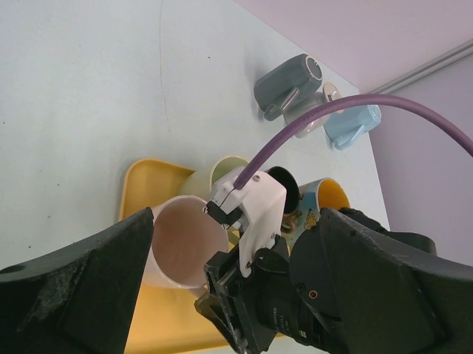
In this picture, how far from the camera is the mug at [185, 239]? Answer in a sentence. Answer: It's 34.4 cm away.
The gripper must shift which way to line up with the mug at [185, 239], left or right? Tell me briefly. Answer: From what I can see, left.
